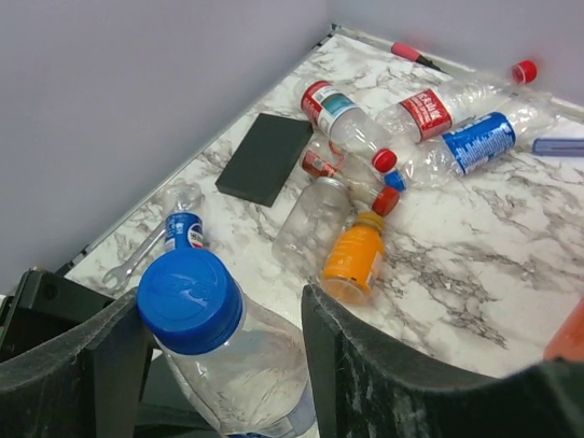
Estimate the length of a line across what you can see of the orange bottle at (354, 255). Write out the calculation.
Actual size ≈ 5.9 cm
Edges: (334, 247), (379, 266)
Size in the image = √((379 − 334)² + (266 − 247)²) = 49 px
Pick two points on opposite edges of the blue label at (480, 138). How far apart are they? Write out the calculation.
Actual size ≈ 5.5 cm
Edges: (472, 123), (492, 158)
Size in the image = √((492 − 472)² + (158 − 123)²) = 40 px
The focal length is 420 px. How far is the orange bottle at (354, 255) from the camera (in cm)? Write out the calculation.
Distance from the camera = focal length × actual size / size in the image = 420 × 5.9 / 49 = 50.6 cm
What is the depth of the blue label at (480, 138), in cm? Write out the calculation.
Distance from the camera = focal length × actual size / size in the image = 420 × 5.5 / 40 = 57.8 cm
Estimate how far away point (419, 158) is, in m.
0.589
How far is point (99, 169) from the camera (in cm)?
70.8
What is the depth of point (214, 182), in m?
0.690
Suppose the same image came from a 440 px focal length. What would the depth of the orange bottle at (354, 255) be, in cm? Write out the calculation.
Distance from the camera = focal length × actual size / size in the image = 440 × 5.9 / 49 = 53.0 cm
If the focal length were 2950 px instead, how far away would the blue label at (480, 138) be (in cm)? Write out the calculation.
Distance from the camera = focal length × actual size / size in the image = 2950 × 5.5 / 40 = 405.6 cm
